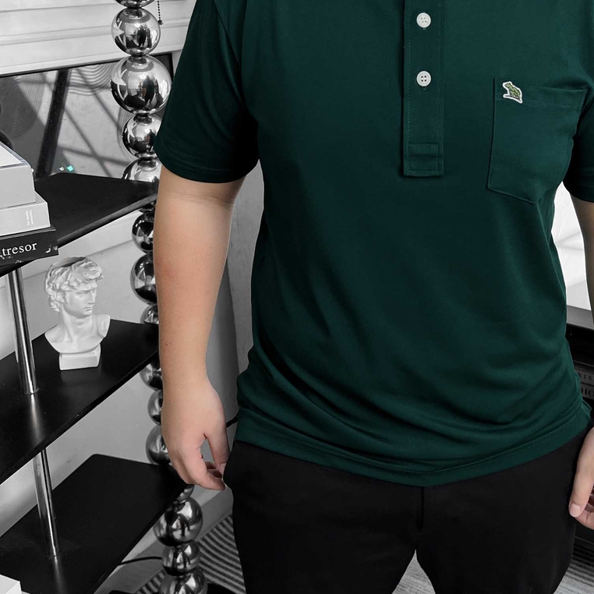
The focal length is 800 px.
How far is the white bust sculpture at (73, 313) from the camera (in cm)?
136.0
